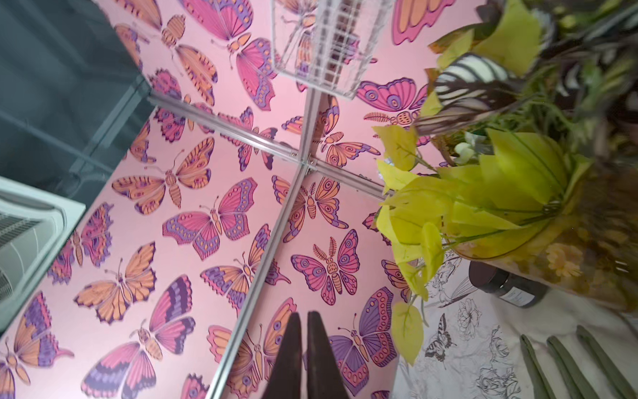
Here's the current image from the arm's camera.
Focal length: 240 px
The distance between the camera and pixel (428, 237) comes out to 20.0 cm.
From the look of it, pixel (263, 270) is 67.5 cm from the camera.
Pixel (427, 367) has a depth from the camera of 50.8 cm.
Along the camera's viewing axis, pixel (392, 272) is 75.3 cm out.
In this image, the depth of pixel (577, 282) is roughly 22.2 cm.
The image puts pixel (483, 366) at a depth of 39.0 cm.
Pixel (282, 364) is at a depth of 7.0 cm.
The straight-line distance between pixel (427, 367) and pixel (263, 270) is 42.6 cm.
